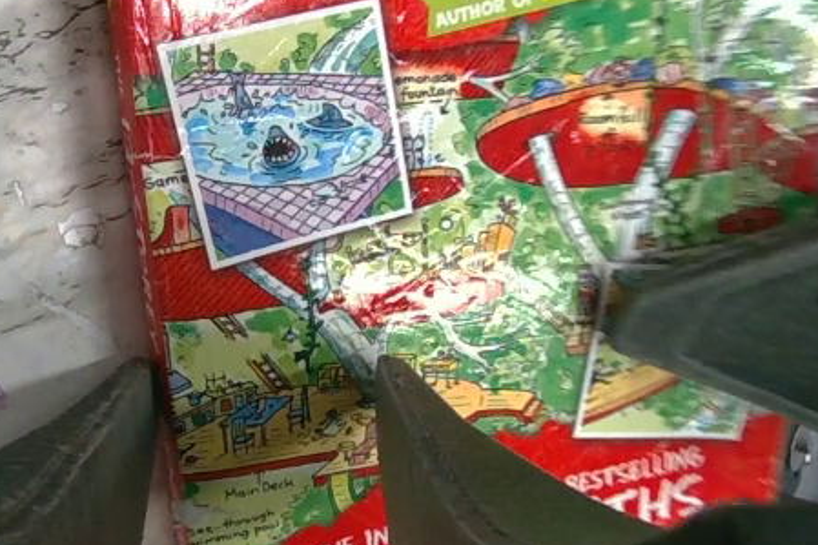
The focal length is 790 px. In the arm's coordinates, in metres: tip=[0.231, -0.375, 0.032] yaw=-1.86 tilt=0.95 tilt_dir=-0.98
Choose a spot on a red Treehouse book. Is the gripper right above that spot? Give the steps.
Red Treehouse book: pixel (474, 28)
Where the gripper would land: (264, 373)
Offset right in the image: about 0.027 m
Offset up in the image: about 0.062 m
Image right, in the arm's axes = (cos(yaw), sin(yaw)) = (cos(-1.86), sin(-1.86)) = (-0.285, -0.958)
Image up, in the arm's axes = (-sin(yaw), cos(yaw)) = (0.958, -0.285)
Move = offset right * image right + offset up * image up = 0.027 * (-0.285, -0.958) + 0.062 * (0.958, -0.285) = (0.052, -0.044) m
Target = tip + move = (0.231, -0.375) + (0.052, -0.044) = (0.283, -0.419) m
Length of the move = sqrt(0.052^2 + (-0.044)^2) = 0.068 m
Lined up (within 0.02 m)? 0.068 >= 0.02, so no
